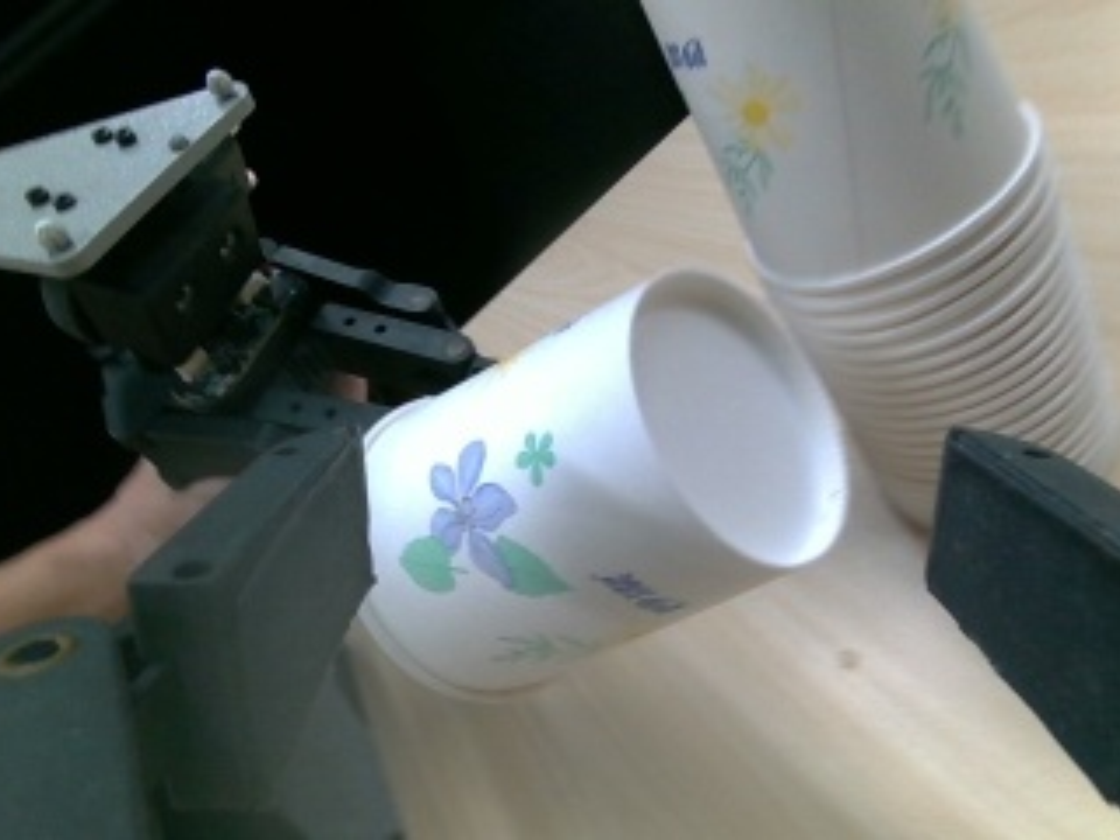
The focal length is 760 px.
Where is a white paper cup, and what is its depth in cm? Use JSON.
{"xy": [614, 481], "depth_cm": 11.1}
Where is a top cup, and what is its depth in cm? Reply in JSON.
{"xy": [852, 96], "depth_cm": 14.9}
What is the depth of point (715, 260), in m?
0.421
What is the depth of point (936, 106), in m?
0.152
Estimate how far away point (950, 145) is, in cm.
15.5
